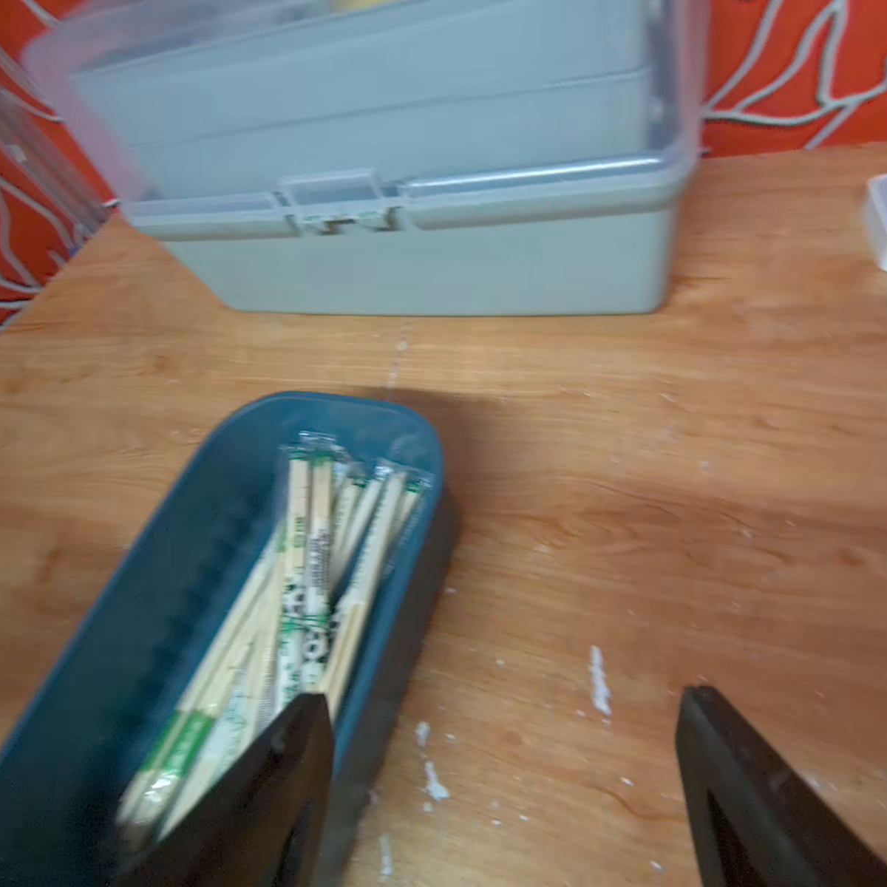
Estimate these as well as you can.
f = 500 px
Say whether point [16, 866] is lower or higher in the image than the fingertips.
lower
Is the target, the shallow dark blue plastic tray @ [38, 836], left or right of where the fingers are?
left
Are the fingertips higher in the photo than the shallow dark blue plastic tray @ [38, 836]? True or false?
true
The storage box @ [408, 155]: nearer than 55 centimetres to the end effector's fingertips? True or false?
true
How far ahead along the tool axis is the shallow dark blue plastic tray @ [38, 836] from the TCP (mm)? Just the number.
64
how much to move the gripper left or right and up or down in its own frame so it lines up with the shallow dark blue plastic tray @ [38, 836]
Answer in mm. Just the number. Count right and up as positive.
[-218, -172]
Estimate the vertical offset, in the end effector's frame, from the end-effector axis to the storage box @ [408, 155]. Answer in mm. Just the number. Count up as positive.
94
